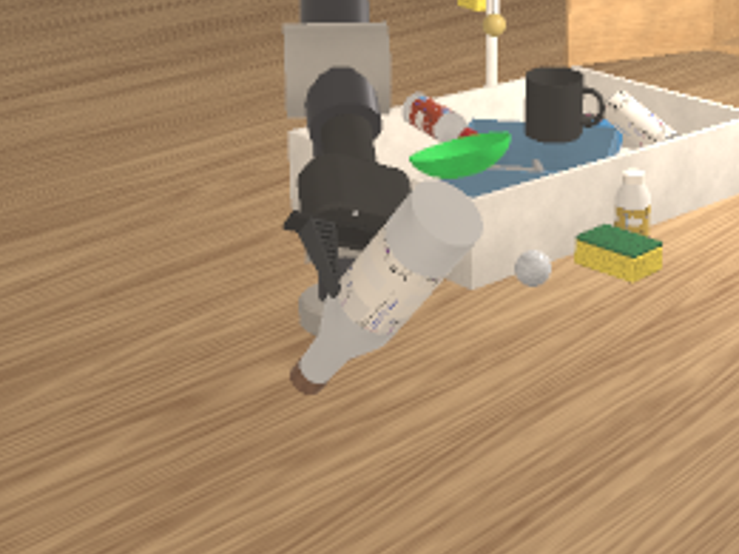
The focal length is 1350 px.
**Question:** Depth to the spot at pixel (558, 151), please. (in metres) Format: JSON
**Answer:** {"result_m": 2.12}

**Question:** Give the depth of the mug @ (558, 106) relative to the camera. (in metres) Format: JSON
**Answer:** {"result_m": 2.02}

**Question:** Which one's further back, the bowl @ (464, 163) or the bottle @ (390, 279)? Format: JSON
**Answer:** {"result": "bowl"}

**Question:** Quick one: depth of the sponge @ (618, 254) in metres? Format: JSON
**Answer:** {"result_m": 1.73}

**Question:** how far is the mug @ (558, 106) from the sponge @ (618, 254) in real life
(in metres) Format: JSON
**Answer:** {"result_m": 0.37}

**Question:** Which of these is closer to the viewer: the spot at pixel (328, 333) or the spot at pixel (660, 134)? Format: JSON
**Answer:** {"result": "spot at pixel (328, 333)"}

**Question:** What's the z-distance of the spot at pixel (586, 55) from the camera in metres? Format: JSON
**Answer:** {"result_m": 2.78}

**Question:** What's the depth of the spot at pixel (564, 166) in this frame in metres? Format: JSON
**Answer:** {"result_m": 2.13}

